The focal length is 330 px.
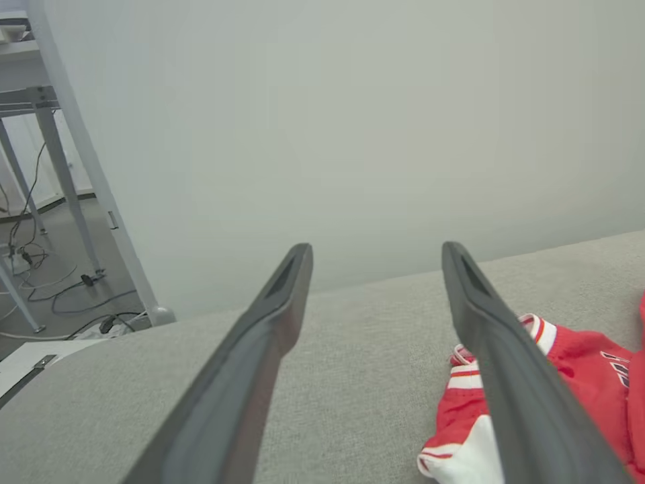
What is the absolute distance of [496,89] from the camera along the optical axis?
536mm

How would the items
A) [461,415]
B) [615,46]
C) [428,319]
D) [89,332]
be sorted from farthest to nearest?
[89,332], [615,46], [428,319], [461,415]

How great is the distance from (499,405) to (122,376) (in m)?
0.406

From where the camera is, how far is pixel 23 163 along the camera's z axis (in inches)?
92.62

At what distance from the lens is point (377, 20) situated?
19.42 inches

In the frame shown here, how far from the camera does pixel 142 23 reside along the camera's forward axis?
496mm

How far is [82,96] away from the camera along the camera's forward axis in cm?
53.9

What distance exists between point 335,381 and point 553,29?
649mm

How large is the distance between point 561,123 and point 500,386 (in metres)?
0.700

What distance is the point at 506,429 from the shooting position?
59mm

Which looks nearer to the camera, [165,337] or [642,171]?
[165,337]

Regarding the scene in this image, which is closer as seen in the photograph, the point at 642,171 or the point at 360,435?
the point at 360,435

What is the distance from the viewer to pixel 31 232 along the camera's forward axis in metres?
2.169

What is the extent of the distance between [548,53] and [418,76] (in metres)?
0.237

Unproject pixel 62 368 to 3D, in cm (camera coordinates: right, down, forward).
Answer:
(-30.9, 15.1, 42.2)

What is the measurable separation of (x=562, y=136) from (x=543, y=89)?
10.6 cm

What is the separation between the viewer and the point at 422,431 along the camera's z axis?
0.791ft

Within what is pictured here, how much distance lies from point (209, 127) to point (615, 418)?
0.613 m

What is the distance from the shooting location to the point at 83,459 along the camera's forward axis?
0.929 feet

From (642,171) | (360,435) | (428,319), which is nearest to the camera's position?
(360,435)

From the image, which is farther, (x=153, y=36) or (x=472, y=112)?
(x=472, y=112)

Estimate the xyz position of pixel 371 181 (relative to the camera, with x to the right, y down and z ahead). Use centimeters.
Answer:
(9.2, -11.5, 60.6)

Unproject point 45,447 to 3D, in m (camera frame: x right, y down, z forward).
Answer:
(-0.241, 0.179, 0.305)
